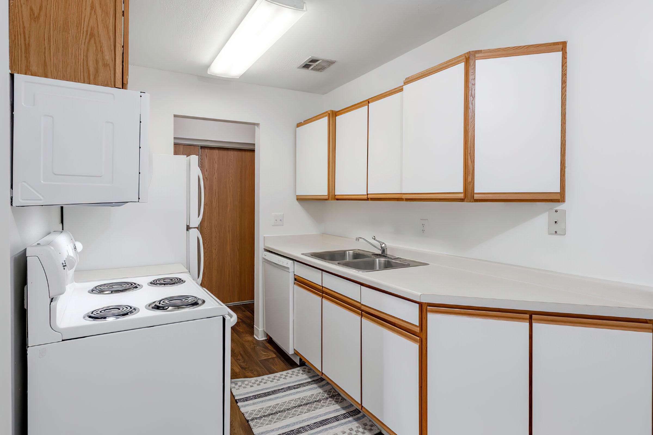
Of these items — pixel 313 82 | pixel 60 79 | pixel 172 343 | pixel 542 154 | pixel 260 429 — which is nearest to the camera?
pixel 60 79

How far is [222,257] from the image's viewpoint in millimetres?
4414

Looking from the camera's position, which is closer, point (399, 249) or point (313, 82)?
point (399, 249)

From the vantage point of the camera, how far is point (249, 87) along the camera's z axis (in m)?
3.42

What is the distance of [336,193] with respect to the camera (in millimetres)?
3096

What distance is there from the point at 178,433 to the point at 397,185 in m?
1.79

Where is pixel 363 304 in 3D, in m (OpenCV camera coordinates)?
(0.21, 0.49, 2.04)

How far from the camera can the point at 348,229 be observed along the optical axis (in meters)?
3.47

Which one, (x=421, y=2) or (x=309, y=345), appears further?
(x=309, y=345)

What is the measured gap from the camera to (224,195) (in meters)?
4.38

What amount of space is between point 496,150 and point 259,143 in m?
2.30

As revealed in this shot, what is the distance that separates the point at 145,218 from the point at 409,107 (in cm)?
190

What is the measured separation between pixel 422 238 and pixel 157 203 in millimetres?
1889

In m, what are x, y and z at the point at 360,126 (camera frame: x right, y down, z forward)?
(0.26, -0.70, 2.76)

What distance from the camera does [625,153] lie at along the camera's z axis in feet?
5.19

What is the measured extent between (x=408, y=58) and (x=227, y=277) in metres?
3.18

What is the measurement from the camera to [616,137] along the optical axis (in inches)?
63.2

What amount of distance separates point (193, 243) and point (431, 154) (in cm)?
176

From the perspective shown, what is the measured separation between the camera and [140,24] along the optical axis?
2.28 metres

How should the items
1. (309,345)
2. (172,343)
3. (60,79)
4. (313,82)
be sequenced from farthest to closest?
(313,82) > (309,345) > (172,343) > (60,79)

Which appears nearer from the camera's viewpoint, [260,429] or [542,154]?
[542,154]

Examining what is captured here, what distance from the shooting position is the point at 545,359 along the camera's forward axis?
4.82ft

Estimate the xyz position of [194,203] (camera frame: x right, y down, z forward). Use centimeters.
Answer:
(-96, -10, 264)
